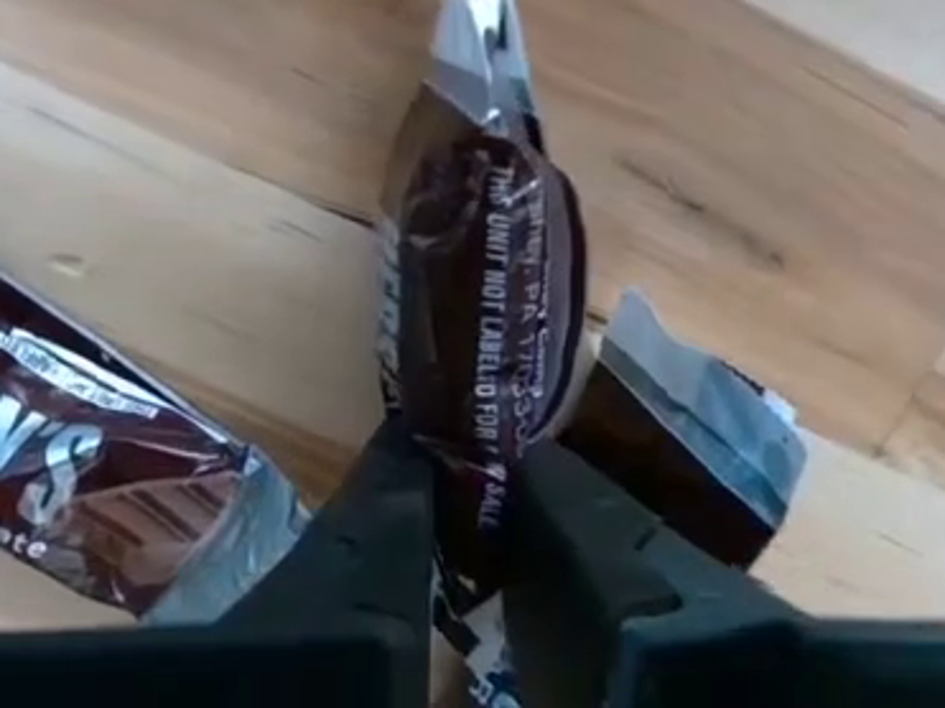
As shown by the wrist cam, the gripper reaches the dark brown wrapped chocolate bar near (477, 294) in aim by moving up.
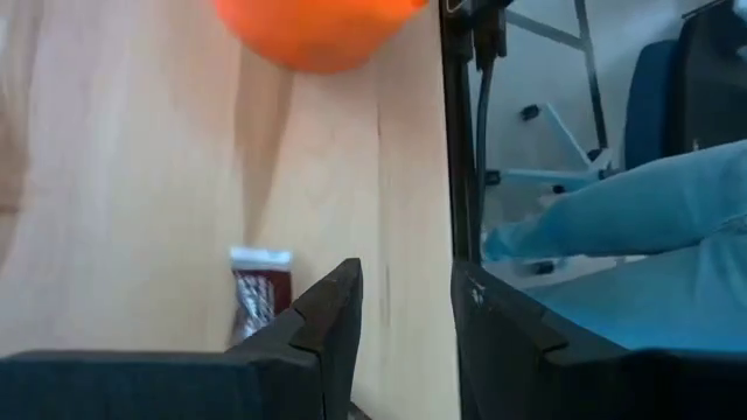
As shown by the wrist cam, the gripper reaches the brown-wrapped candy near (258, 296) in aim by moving down.
